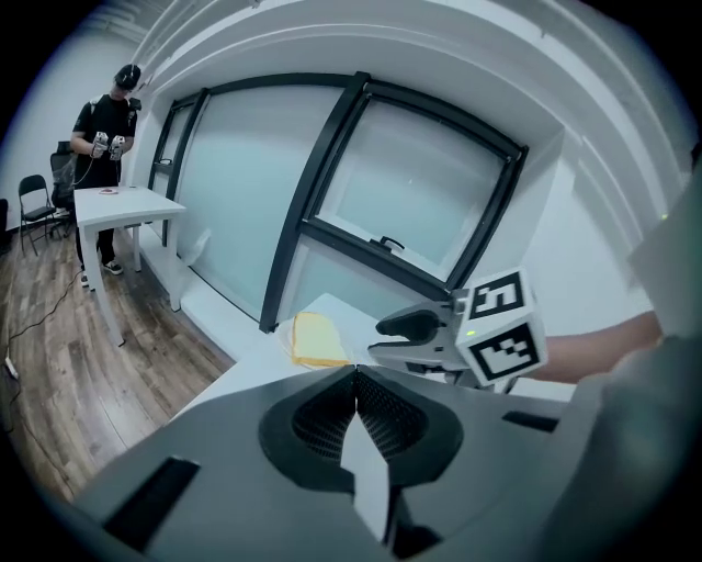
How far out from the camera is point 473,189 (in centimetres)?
63.1

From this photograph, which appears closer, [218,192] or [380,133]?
[380,133]

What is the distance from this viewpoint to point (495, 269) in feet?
1.811

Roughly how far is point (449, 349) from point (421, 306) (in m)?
0.084

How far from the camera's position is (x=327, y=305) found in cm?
52.1

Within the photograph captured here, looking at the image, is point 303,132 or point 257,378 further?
point 303,132

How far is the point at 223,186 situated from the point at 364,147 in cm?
105.5

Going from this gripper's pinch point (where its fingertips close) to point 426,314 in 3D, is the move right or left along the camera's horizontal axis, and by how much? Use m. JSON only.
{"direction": "right", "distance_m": 0.093}

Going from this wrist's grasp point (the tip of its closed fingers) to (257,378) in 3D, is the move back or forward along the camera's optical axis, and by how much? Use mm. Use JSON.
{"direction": "forward", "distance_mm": 118}

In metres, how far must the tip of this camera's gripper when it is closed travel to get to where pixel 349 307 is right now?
0.460

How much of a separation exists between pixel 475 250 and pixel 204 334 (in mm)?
1807

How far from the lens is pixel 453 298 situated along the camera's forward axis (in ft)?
0.551

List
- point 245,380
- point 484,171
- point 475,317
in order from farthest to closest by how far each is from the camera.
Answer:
point 484,171
point 245,380
point 475,317

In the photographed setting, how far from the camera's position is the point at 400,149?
660 mm

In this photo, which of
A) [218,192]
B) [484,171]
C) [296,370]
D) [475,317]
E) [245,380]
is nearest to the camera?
[475,317]

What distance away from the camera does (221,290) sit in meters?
1.213

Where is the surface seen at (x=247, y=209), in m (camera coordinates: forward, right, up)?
(0.948, -0.706, 0.490)

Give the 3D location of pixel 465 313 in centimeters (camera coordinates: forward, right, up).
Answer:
(13.7, 10.6, -2.9)

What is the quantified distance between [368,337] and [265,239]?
900 millimetres

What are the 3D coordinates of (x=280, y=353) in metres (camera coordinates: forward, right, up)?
(0.290, -0.140, -0.139)

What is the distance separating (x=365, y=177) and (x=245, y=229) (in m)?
0.858

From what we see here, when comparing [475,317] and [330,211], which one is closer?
[475,317]

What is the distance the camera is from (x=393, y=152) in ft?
2.204

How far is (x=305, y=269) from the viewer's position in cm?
96.9

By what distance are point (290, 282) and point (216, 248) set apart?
761 mm

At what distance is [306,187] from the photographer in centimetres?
72.4

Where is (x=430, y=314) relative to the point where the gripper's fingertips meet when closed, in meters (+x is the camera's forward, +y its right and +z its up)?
(0.100, 0.097, 0.009)
